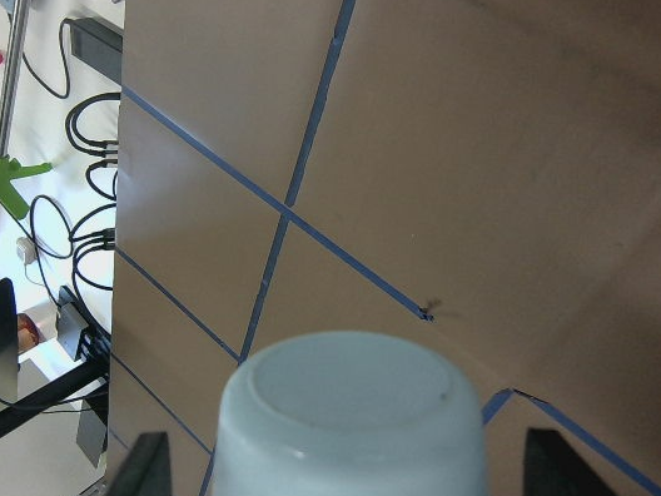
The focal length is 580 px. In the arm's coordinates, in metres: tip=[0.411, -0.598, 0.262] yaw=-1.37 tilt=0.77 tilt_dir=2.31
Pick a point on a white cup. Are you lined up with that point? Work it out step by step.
White cup: pixel (349, 431)
Where the gripper would land if lowered straight down: (611, 166)
Error right in the picture ≈ 0.019 m, after correcting for the viewing angle (in raw pixels, the point is left of the landing spot)
Error up in the picture ≈ 0.038 m, after correcting for the viewing angle (in raw pixels, the point is below the landing spot)
Picture right, in the arm's axes = (cos(yaw), sin(yaw)) = (cos(-1.37), sin(-1.37)) = (0.199, -0.980)
Picture up, in the arm's axes = (-sin(yaw), cos(yaw)) = (0.980, 0.199)
Move = error right * picture right + error up * picture up = 0.019 * (0.199, -0.980) + 0.038 * (0.980, 0.199) = (0.041, -0.011) m
New position = tip + move = (0.411, -0.598) + (0.041, -0.011) = (0.452, -0.609) m
Length of the move = sqrt(0.041^2 + (-0.011)^2) = 0.042 m
Lined up (within 0.02 m)? 0.042 >= 0.02, so no
